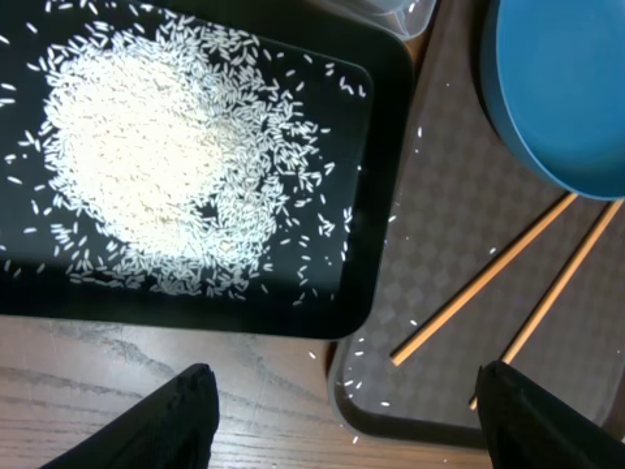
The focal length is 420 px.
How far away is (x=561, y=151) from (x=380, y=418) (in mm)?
249

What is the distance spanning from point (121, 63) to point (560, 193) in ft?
1.074

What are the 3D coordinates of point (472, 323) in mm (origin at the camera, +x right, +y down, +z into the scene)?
(126, 70, 323)

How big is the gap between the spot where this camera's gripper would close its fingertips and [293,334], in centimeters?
16.4

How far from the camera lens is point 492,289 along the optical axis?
1.064 ft

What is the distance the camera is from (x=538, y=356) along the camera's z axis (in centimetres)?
34.3

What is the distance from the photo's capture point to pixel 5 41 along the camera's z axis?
9.27 inches

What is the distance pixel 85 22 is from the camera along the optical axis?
0.795ft

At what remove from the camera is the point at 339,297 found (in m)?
0.293

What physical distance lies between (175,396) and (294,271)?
0.679ft

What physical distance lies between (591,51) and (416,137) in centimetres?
17.0

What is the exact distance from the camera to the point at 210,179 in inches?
10.51

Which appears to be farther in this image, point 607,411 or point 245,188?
point 607,411

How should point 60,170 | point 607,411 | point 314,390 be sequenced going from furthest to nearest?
point 607,411 → point 314,390 → point 60,170

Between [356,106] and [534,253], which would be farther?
[534,253]

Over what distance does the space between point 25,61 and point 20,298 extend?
12.8 centimetres

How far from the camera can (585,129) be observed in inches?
12.69

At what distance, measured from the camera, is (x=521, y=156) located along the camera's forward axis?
0.938 ft

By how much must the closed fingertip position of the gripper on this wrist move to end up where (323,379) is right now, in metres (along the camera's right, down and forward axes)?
(0.002, 0.071, 0.209)

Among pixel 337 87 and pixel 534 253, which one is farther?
pixel 534 253

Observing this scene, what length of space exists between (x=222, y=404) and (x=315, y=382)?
0.215 feet

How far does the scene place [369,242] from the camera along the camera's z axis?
0.283 m

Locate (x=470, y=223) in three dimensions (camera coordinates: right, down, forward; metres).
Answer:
(0.120, -0.008, 0.313)

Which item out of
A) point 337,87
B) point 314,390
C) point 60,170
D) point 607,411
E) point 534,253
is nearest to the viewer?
point 60,170

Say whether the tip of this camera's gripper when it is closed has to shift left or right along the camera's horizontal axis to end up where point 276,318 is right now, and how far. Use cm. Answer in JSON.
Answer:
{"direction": "left", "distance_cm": 2.9}

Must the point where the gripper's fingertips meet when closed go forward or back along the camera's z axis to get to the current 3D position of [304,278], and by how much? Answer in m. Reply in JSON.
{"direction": "forward", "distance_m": 0.194}

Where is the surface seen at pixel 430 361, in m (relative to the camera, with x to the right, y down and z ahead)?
(0.091, 0.098, 0.319)
